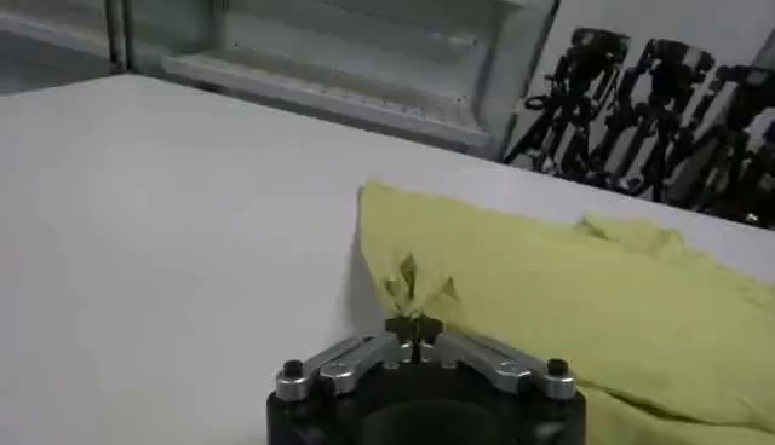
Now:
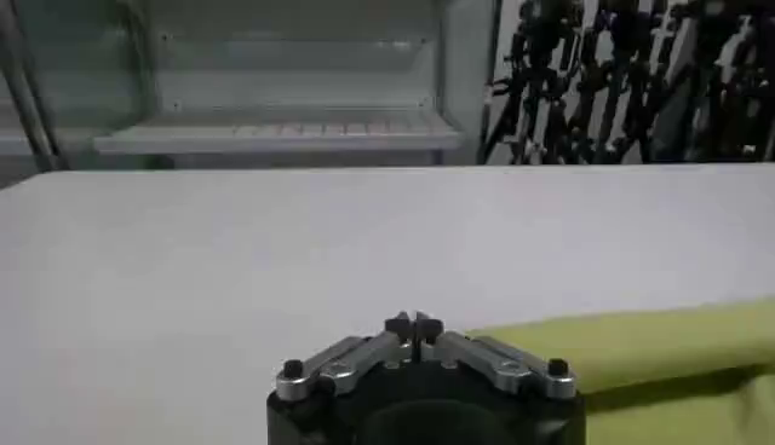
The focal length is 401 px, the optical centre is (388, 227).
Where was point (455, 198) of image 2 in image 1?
[458, 178]
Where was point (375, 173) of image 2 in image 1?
[398, 143]
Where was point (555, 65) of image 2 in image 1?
[590, 94]
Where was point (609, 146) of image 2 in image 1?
[623, 184]
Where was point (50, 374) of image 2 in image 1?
[138, 206]
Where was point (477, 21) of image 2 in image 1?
[528, 35]
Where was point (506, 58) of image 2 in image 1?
[548, 77]
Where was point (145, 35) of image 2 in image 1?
out of view
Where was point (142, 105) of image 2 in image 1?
[208, 37]
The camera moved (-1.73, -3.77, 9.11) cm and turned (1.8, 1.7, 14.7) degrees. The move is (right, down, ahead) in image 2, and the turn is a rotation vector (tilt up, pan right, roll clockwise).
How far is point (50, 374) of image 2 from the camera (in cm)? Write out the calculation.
Match in image 1: (138, 206)
Lens distortion: small
Corrected for the turn = (138, 206) rotated by (-1.8, -1.7, -14.7) degrees = (125, 285)
Parallax in y = 285 - 374 = -89 px
Pixels from centre = 285 - 227 = 58 px
Depth = (focal length × move down - pixels from centre × move ahead) / parallax = (401 × (-3.77) - 58 × 9.11) / (-89) = (-1511.77 - 528.38) / (-89) = -2040.15 / (-89) = 22.9 cm
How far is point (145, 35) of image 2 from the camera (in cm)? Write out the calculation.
Match in image 1: out of view, so can't triangulate
Depth by eye ≈ 118.6 cm
